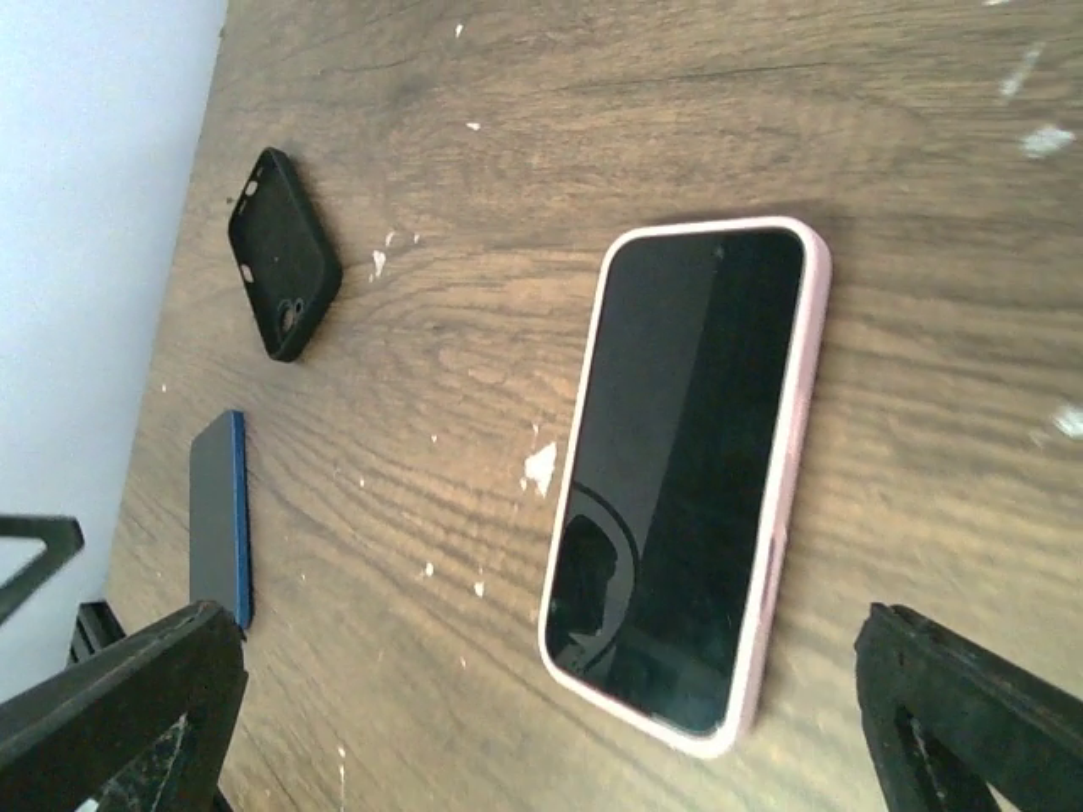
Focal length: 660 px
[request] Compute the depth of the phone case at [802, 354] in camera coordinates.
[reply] 6.9 inches
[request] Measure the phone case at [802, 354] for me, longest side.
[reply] 6.0 inches
